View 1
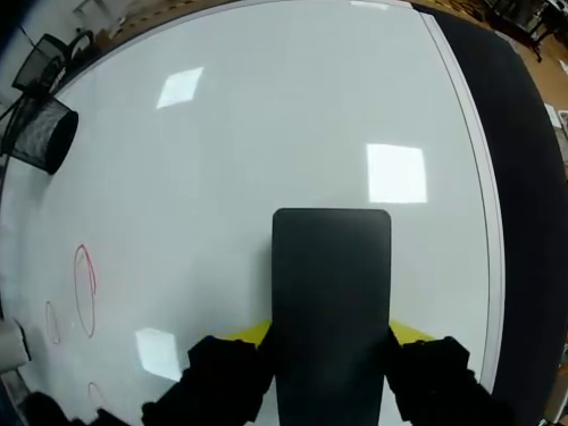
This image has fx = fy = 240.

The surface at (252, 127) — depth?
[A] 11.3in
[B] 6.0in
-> B
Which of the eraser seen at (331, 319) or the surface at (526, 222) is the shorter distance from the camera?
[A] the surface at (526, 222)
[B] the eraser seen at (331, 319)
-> B
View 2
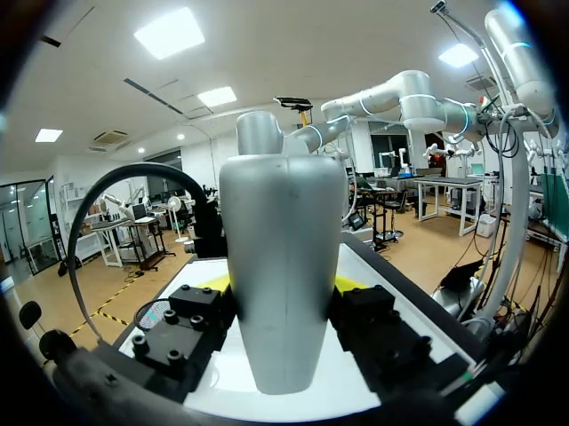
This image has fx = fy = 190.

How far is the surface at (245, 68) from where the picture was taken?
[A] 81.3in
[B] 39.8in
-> A
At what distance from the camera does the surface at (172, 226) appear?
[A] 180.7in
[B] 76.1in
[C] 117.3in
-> A
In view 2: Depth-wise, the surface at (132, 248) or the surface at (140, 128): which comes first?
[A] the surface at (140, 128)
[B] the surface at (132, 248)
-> B
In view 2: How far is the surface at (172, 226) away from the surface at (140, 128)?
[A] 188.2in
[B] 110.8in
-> B
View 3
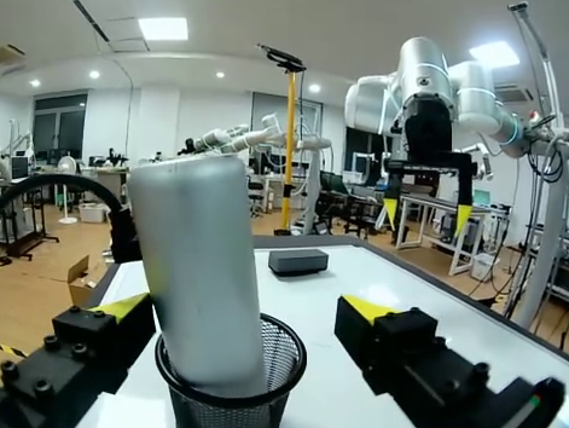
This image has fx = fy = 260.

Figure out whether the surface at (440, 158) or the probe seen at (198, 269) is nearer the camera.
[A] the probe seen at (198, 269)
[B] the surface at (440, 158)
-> A
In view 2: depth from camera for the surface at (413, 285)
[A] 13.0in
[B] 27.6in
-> A
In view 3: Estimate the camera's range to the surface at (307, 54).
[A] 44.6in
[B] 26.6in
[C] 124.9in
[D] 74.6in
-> C
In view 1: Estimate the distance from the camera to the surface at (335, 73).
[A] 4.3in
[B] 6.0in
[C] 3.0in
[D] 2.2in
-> B
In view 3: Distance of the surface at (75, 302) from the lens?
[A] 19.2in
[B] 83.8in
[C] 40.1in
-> C
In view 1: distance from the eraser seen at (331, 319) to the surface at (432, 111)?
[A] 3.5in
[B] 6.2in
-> B
